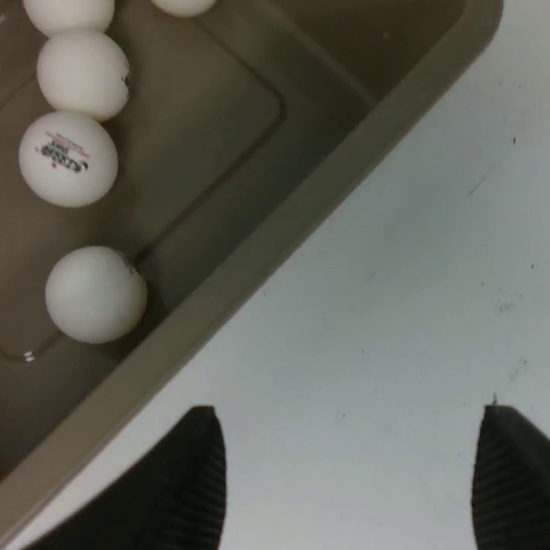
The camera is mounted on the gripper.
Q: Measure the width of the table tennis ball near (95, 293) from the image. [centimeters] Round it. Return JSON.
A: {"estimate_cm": 4}
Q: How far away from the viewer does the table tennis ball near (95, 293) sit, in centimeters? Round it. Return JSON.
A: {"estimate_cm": 27}
